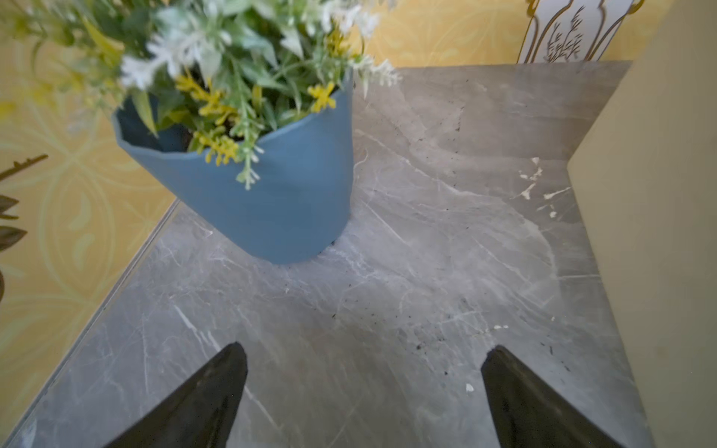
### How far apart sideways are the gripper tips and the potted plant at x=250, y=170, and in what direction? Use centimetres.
4.6 cm to the left.

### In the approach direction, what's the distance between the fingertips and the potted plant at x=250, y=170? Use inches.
1.6 in.

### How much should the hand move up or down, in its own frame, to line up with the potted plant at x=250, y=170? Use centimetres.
5.7 cm up.

